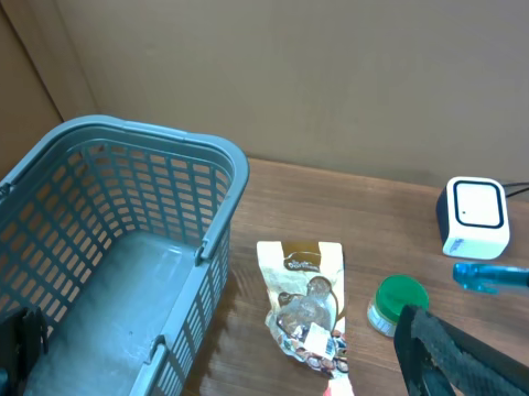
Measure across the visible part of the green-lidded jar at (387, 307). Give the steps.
True span ≈ 9.5 cm
Edge pixels: (370, 322), (419, 282)
Apparent span = sqrt((419 - 370)^2 + (322 - 282)^2) = 63 px
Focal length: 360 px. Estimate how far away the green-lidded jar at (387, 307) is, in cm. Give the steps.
Depth = focal length * true span / apparent span = 360 * 9.5 / 63 = 54.3 cm
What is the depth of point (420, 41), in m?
0.55
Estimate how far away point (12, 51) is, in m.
0.64
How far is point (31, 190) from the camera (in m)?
0.48
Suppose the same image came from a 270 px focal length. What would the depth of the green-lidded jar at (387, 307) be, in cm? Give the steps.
Depth = focal length * true span / apparent span = 270 * 9.5 / 63 = 40.7 cm
